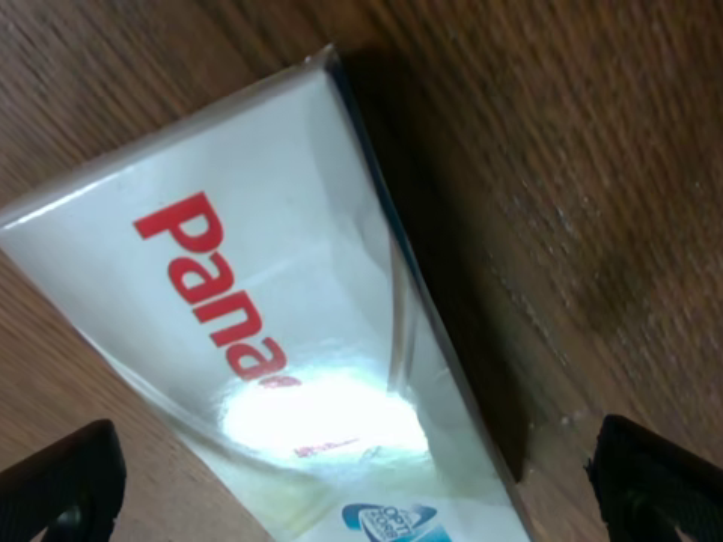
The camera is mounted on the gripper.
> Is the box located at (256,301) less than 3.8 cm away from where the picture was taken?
no
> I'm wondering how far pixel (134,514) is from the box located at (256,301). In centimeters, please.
10.8
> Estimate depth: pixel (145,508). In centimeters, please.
13.7
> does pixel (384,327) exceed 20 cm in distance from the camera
no
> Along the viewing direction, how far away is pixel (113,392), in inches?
4.5
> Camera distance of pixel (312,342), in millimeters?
71
